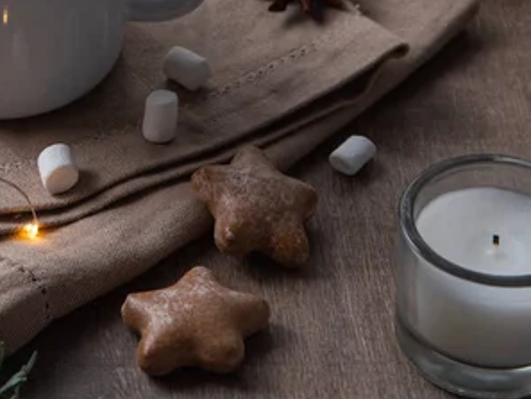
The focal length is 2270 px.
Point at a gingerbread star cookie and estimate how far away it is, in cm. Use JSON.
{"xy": [193, 324], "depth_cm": 64.8}
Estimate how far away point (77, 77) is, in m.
0.726
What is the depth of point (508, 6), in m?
0.794
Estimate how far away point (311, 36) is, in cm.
76.5
